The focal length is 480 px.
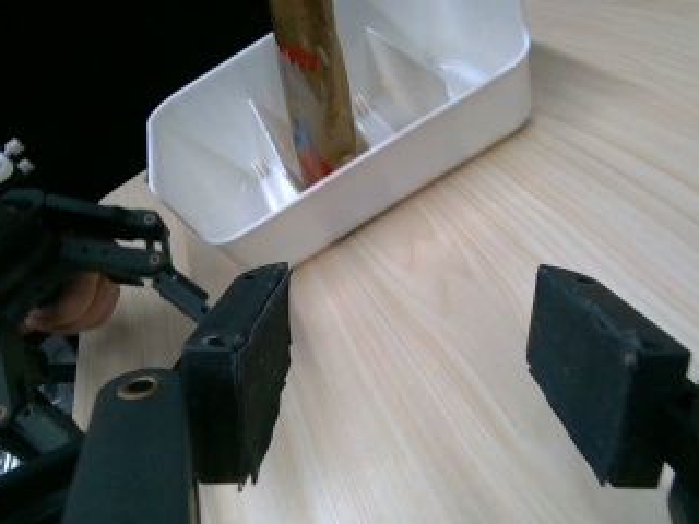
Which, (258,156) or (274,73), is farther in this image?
(258,156)

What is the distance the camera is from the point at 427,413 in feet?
0.694

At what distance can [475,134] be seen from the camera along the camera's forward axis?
0.287 metres

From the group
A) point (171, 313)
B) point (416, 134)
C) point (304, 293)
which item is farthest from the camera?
point (171, 313)

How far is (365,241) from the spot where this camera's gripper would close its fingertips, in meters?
0.191

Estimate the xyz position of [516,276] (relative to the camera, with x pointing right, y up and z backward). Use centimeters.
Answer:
(8.4, -0.7, -23.6)

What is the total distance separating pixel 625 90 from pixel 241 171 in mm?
282

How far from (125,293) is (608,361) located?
1.260 ft

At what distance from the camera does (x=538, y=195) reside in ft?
0.860

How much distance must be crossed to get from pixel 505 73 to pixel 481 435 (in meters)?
0.194

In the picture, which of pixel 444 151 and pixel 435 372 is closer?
pixel 435 372

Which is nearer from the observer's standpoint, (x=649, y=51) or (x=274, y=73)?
(x=649, y=51)

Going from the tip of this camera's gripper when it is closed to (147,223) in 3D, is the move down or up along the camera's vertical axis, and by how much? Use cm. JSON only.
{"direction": "up", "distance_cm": 2.8}

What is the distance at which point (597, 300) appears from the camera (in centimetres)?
8.2

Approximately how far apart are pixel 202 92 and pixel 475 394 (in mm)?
284

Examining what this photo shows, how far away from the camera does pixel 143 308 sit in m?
0.362

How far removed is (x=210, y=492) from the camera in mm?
236

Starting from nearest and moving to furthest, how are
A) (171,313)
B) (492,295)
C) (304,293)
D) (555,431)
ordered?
1. (555,431)
2. (492,295)
3. (304,293)
4. (171,313)

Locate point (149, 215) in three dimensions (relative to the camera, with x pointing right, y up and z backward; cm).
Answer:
(-10.1, 2.4, -24.2)

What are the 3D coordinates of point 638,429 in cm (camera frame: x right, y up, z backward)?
(4.4, -2.6, -7.1)

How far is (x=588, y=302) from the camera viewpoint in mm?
81

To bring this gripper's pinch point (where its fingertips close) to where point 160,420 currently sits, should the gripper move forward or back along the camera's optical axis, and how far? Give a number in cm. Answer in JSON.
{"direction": "back", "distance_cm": 5.1}

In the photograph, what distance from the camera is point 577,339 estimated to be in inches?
3.24

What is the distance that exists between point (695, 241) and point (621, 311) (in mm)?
167

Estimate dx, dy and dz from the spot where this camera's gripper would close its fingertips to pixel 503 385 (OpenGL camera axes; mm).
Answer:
(55, -45, -92)

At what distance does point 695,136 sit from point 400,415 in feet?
0.687

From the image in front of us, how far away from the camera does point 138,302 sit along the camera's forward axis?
0.370 metres
